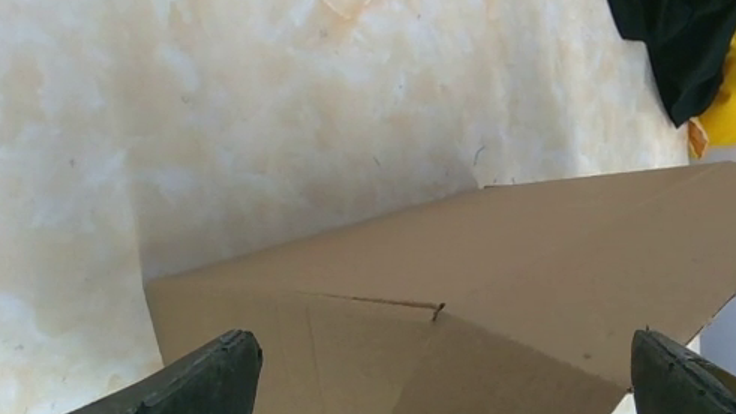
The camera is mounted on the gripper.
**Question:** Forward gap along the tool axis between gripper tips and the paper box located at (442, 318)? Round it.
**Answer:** 2 cm

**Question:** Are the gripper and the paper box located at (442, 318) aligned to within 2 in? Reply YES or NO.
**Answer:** YES

